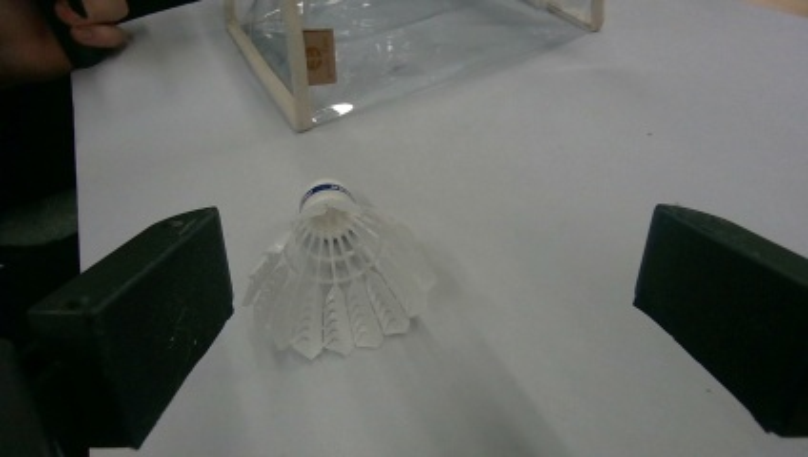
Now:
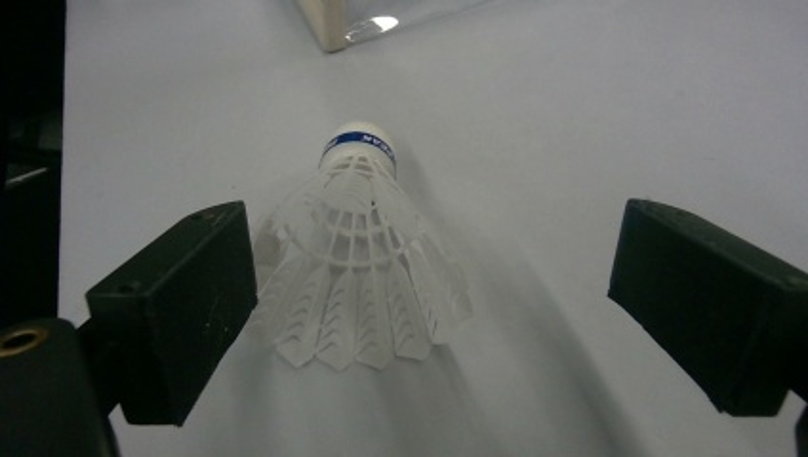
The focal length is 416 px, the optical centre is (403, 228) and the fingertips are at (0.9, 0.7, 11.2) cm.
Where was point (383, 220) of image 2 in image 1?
[353, 245]
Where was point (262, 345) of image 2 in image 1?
[278, 348]
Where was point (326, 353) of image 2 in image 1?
[332, 345]
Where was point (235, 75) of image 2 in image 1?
[223, 152]
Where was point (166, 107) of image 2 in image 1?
[166, 179]
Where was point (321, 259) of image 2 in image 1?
[312, 281]
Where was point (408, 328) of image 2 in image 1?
[390, 314]
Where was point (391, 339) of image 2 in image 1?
[379, 326]
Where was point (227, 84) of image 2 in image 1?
[217, 160]
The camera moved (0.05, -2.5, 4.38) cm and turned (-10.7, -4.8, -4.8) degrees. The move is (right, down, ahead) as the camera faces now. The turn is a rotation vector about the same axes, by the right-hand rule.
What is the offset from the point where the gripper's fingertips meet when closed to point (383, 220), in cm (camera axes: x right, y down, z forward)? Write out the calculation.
Match in image 1: (353, 245)
Lens distortion: small
Corrected for the turn = (353, 245) rotated by (10.7, 4.8, 4.8) degrees = (390, 164)
Disparity in y = 164 − 220 = -56 px
Pixels from centre = 164 − 228 = -64 px
Depth = (focal length × move down − pixels from centre × move ahead) / disparity = (416 × (-2.5) − (-64) × 4.38) / (-56) = (-1040 − (-280.32)) / (-56) = -759.68 / (-56) = 13.6 cm
Right of the camera = (x − centre x) × depth / focal length = (383 − 403) × 13.6 / 416 = -0.7 cm
Down from the camera = (y − centre y) × depth / focal length = (220 − 228) × 13.6 / 416 = -0.3 cm
Offset = (right, down, depth) − fingertips = (-0.7, -0.3, 13.6) − (0.9, 0.7, 11.2) = (-1.6, -1.0, 2.4) cm
Between the fingers? no
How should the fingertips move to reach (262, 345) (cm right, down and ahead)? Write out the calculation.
Match in image 1: (278, 348)
Lens distortion: small
Corrected for the turn = (278, 348) rotated by (10.7, 4.8, 4.8) degrees = (313, 257)
Disparity in y = 257 − 345 = -88 px
Pixels from centre = 257 − 228 = 29 px
Depth = (focal length × move down − pixels from centre × move ahead) / disparity = (416 × (-2.5) − 29 × 4.38) / (-88) = (-1040 − 127.02) / (-88) = -1167.02 / (-88) = 13.3 cm
Right of the camera = (x − centre x) × depth / focal length = (262 − 403) × 13.3 / 416 = -4.5 cm
Down from the camera = (y − centre y) × depth / focal length = (345 − 228) × 13.3 / 416 = 3.7 cm
Offset = (right, down, depth) − fingertips = (-4.5, 3.7, 13.3) − (0.9, 0.7, 11.2) = (-5.4, 3.0, 2.1) cm
Between the fingers? no
